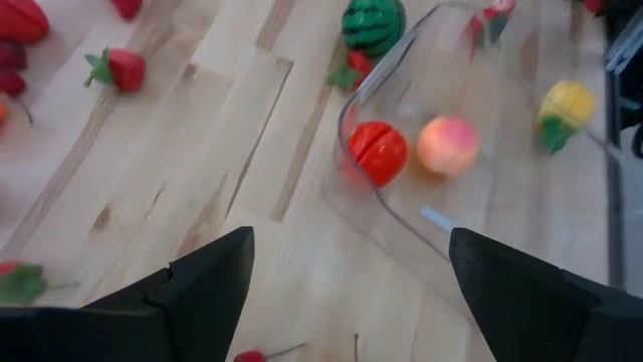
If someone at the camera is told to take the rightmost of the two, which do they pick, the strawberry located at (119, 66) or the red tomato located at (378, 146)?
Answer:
The red tomato
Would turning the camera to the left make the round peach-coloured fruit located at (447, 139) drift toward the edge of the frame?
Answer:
Yes
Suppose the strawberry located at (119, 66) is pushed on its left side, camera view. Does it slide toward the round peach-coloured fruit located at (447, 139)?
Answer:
Yes
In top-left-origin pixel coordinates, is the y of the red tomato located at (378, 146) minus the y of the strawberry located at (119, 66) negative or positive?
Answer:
Positive
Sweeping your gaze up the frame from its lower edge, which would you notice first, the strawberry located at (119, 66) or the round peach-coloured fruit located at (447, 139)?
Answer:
The round peach-coloured fruit
